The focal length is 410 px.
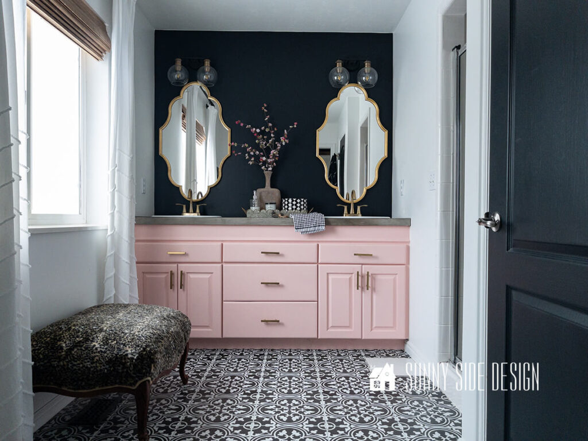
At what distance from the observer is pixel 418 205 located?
2736 mm

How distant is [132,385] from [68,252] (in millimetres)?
849

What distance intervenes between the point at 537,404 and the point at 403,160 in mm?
2247

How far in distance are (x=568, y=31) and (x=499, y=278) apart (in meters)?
0.72

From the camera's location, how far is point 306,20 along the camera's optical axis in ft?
10.7

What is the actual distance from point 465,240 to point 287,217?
1.65 metres

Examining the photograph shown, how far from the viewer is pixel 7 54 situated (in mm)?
1366

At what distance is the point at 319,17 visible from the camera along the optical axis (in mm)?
3184

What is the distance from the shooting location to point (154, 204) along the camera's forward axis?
349 cm

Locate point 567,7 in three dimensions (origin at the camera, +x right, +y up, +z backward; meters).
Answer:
(0.67, 0.52, -1.00)

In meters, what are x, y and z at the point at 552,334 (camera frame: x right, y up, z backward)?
(0.67, -0.29, -1.05)

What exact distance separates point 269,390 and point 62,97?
75.5 inches

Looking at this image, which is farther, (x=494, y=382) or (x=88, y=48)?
(x=88, y=48)

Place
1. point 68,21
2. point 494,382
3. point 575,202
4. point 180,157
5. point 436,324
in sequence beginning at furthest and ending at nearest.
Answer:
point 180,157, point 436,324, point 68,21, point 494,382, point 575,202

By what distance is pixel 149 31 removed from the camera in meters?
3.28

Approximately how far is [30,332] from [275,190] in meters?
2.16

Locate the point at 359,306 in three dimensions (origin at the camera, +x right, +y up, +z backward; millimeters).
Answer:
(461, -611, -2883)

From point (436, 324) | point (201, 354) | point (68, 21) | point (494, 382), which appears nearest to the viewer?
point (494, 382)

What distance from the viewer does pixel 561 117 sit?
1.02 metres

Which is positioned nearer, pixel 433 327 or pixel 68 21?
pixel 68 21

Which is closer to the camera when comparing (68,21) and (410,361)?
(68,21)

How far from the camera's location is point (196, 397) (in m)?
2.11

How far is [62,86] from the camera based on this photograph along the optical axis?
2.16 metres
